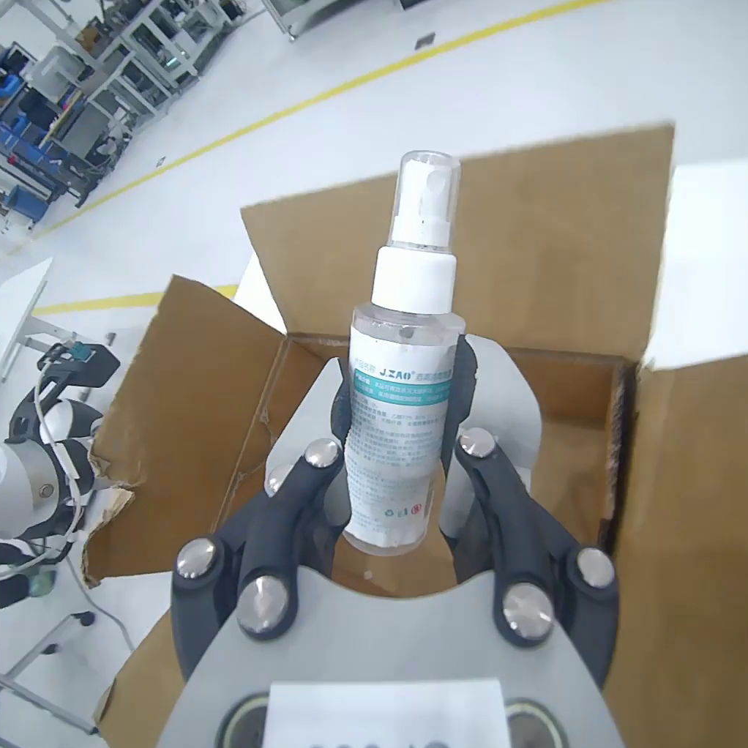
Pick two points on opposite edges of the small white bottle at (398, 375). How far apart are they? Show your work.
Actual size ≈ 14.3 cm
Endpoints: (366, 551), (440, 153)
Size in the image = √((440 − 366)² + (551 − 153)²) = 405 px
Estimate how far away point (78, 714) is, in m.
1.27
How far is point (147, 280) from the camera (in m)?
2.38
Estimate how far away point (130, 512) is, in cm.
24.5
